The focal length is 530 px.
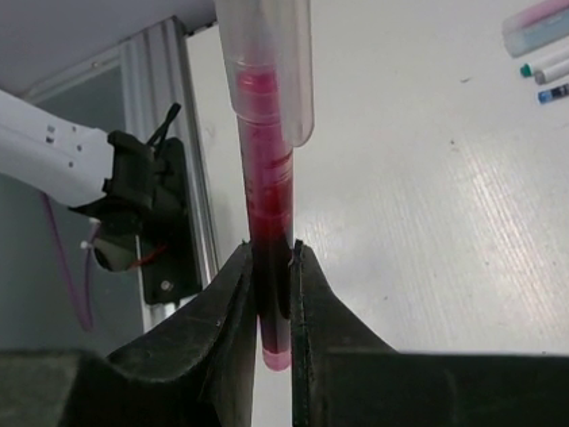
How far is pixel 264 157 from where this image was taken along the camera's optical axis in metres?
0.106

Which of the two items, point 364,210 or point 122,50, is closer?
point 364,210

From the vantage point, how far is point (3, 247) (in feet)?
2.354

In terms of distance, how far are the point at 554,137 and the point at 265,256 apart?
461 mm

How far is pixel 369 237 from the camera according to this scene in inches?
21.10

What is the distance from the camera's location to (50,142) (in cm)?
44.1

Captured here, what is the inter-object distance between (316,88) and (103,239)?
309mm

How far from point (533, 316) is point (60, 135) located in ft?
1.429

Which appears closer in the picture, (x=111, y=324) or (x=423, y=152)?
(x=423, y=152)

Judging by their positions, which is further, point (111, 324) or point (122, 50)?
point (122, 50)

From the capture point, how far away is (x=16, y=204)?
0.734 m

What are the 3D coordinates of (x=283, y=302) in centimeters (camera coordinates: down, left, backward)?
(1.7, 0.0, -10.2)

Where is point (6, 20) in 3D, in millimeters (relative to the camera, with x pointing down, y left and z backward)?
(-251, 363, -683)

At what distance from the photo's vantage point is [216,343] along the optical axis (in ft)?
0.269

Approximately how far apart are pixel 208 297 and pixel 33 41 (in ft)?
2.451

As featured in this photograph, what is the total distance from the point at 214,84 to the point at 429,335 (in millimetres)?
403

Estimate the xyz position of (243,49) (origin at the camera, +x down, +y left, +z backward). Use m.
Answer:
(-0.028, 0.007, -0.088)

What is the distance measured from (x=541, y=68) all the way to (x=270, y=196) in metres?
0.500

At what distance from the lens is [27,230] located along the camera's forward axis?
71.1 centimetres

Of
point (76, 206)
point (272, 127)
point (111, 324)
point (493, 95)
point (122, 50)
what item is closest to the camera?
point (272, 127)

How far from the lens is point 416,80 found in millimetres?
569

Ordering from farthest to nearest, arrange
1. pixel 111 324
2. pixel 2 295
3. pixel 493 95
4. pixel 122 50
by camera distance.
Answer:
pixel 122 50 → pixel 2 295 → pixel 111 324 → pixel 493 95

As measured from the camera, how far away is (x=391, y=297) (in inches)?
20.06
